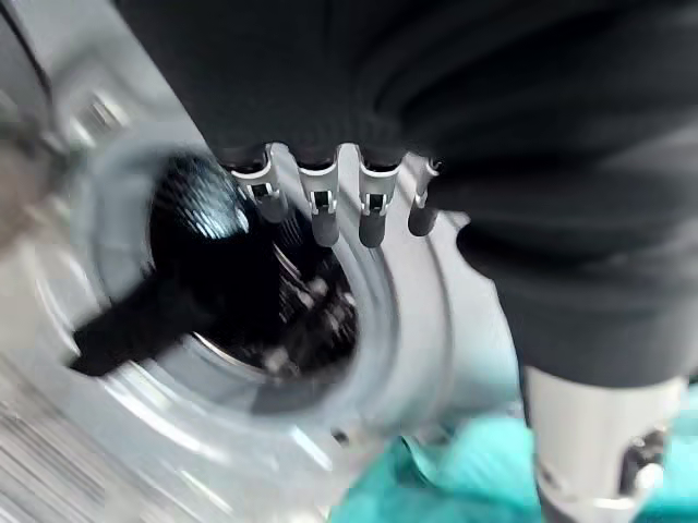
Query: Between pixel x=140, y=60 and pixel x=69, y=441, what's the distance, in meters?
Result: 0.596
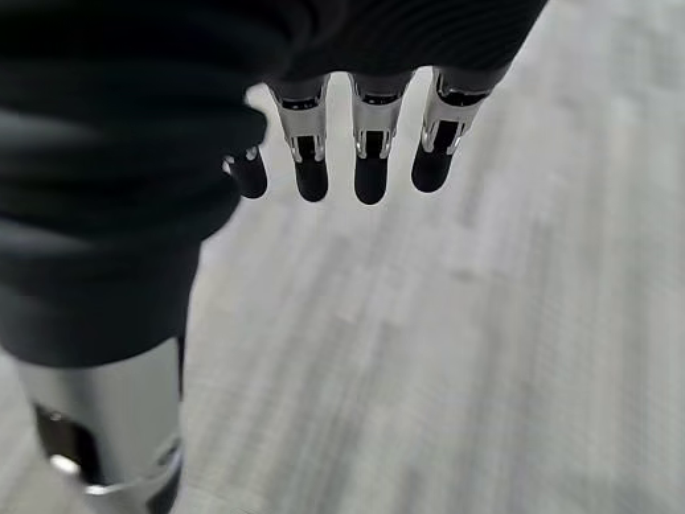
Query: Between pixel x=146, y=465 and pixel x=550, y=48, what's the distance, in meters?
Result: 1.123
